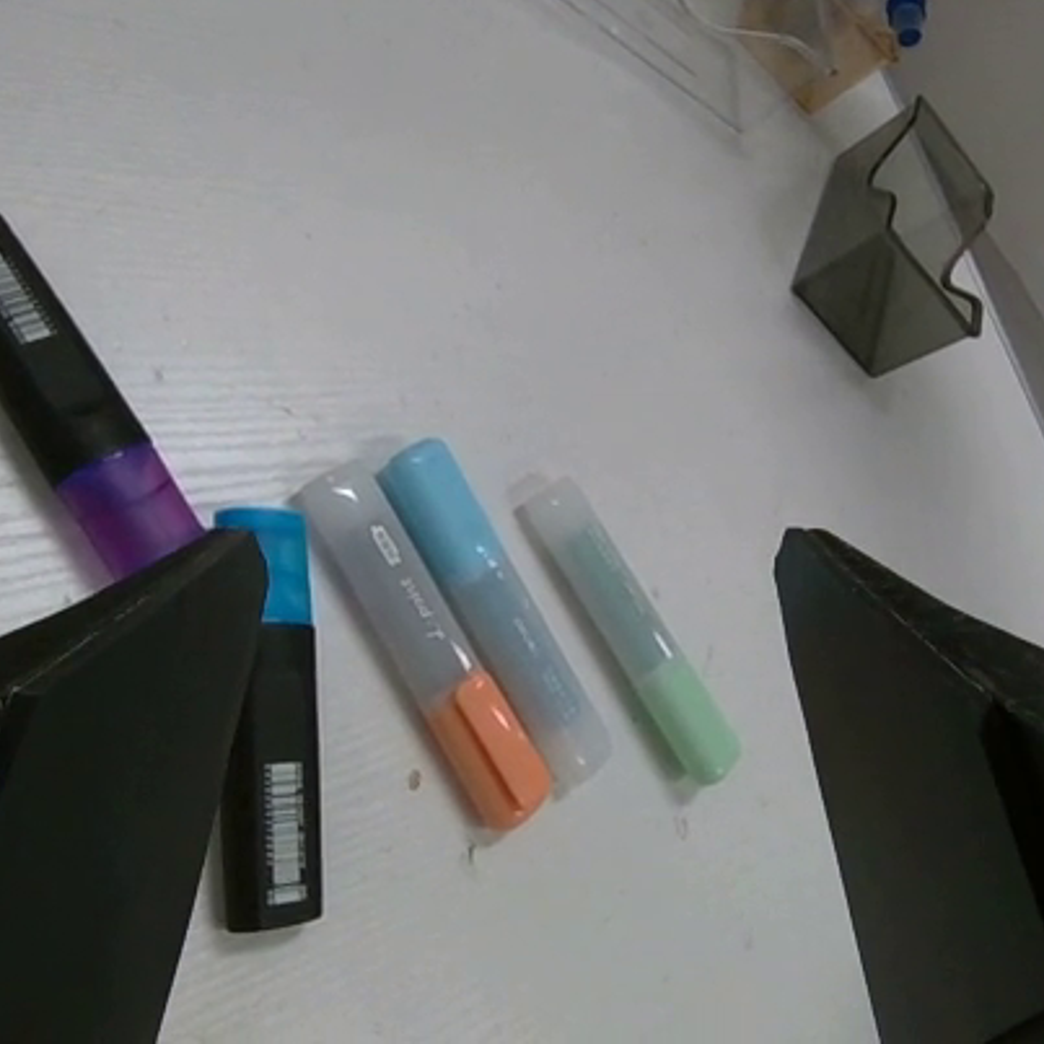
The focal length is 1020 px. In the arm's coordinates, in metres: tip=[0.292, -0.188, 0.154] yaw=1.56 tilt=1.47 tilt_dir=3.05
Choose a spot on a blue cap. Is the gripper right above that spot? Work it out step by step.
Blue cap: pixel (426, 485)
Spot straight below the gripper: (154, 746)
Error right in the picture ≈ 0.060 m
Error up in the picture ≈ 0.086 m
Picture right, in the arm's axes = (cos(yaw), sin(yaw)) = (cos(1.56), sin(1.56)) = (0.011, 1.000)
Picture up, in the arm's axes = (-sin(yaw), cos(yaw)) = (-1.000, 0.011)
Move = error right · picture right + error up · picture up = 0.060 · (0.011, 1.000) + 0.086 · (-1.000, 0.011) = (-0.085, 0.061) m
Target = tip + move = (0.292, -0.188) + (-0.085, 0.061) = (0.207, -0.127) m
Length of the move = √((-0.085)² + 0.061²) = 0.105 m
Lined up (within 0.02 m)? 0.105 ≥ 0.02, so no
